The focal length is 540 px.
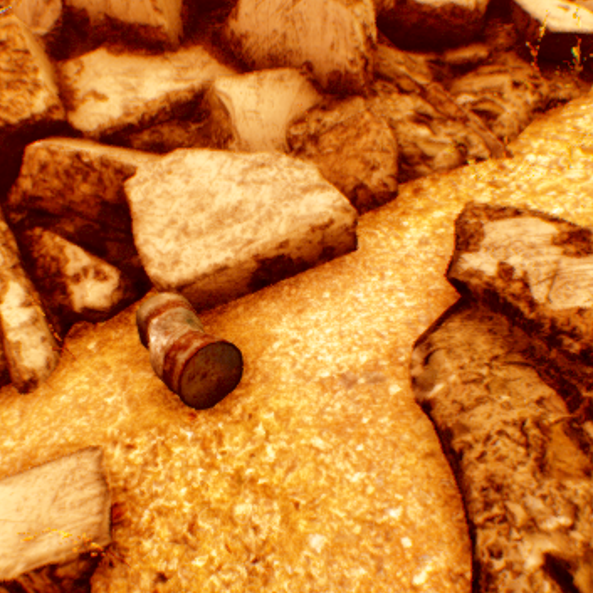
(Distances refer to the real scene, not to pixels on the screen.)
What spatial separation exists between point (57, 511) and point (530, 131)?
623 cm

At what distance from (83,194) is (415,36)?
16.0 ft

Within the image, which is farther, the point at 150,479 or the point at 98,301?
the point at 98,301

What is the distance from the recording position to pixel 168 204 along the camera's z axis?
4.91m

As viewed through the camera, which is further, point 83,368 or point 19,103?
point 19,103

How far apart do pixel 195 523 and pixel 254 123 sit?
4.62m

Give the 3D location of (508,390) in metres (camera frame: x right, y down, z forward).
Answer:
(1.25, 0.58, 3.31)

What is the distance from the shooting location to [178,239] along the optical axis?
15.2 ft

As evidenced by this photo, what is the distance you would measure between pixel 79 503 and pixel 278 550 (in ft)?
4.22

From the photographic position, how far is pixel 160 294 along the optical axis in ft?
13.5

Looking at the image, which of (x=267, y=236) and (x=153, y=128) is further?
(x=153, y=128)

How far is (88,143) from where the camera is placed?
596 cm

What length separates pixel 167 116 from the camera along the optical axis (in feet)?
21.5

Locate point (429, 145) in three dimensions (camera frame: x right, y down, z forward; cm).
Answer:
(140, -161, 617)

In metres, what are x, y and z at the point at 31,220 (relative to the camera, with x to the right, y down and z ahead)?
(-2.89, -0.81, 5.66)

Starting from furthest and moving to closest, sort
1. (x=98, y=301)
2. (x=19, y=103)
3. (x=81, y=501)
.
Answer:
1. (x=19, y=103)
2. (x=98, y=301)
3. (x=81, y=501)

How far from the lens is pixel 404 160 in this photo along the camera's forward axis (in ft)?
20.0

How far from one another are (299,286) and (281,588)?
2.53m

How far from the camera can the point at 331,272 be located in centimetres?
481

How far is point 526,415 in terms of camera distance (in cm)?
315

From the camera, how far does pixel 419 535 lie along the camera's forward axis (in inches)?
116

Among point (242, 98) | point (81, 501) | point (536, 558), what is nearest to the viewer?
point (536, 558)

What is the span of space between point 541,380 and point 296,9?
5.15m
